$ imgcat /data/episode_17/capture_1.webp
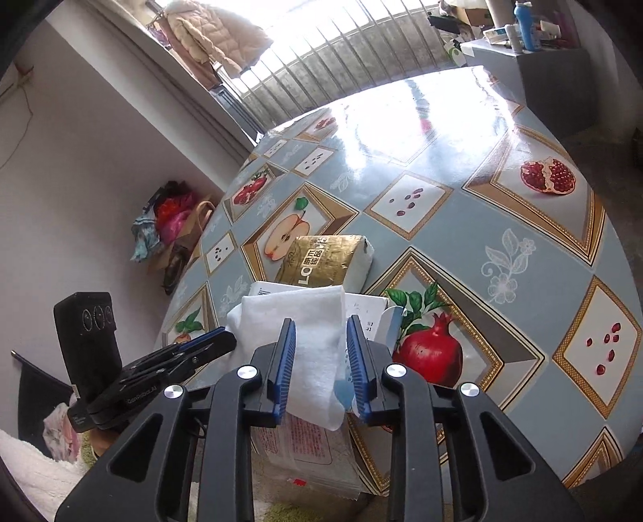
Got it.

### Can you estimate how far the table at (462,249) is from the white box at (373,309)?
9 cm.

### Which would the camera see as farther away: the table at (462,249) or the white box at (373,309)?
The table.

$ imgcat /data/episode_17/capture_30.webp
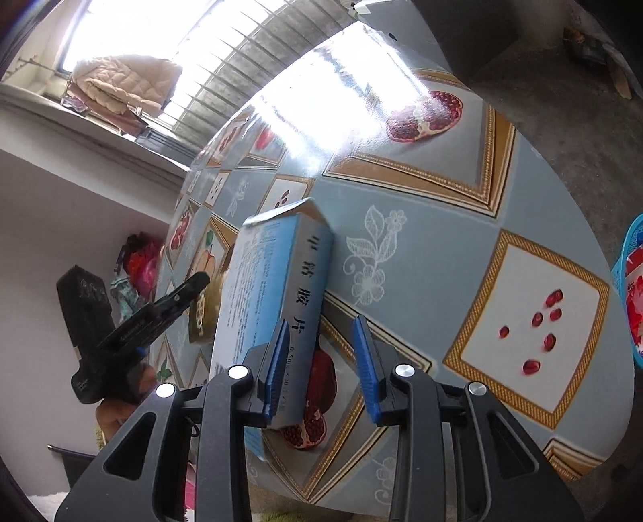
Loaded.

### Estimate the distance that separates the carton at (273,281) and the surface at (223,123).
255 cm.

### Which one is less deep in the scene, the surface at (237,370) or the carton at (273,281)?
The surface at (237,370).

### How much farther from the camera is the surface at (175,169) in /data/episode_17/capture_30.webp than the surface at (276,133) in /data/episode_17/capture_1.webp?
60 cm.

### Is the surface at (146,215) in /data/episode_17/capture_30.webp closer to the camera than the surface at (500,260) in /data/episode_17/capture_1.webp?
No.

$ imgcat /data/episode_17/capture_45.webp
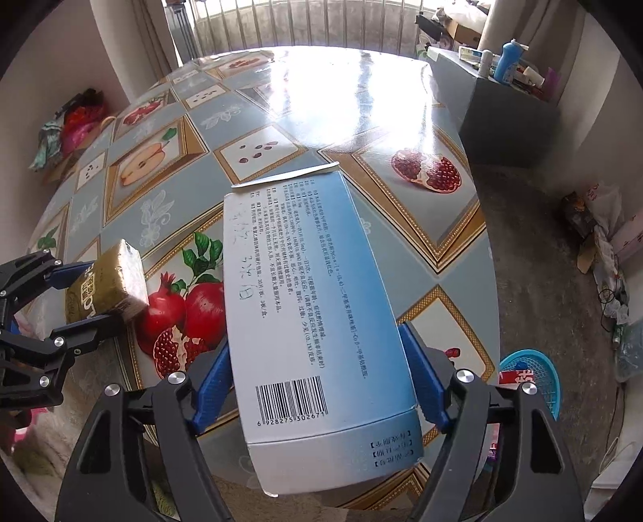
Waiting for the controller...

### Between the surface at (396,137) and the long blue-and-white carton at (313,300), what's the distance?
18 cm.

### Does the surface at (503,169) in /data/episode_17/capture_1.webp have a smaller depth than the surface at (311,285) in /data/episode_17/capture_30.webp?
No.

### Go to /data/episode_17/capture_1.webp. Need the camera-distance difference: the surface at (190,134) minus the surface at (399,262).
91 cm.

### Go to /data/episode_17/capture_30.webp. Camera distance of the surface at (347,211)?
16 cm.

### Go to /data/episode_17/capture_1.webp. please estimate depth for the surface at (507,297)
12 cm.

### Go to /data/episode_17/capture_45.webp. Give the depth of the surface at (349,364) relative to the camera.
9 cm.

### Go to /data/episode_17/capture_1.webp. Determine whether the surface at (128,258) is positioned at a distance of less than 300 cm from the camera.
Yes.

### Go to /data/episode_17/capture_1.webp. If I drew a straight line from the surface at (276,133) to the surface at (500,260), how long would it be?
60 cm.

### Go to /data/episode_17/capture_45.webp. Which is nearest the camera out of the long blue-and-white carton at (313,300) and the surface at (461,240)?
The long blue-and-white carton at (313,300).

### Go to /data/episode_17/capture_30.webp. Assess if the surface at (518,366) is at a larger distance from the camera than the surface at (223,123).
No.

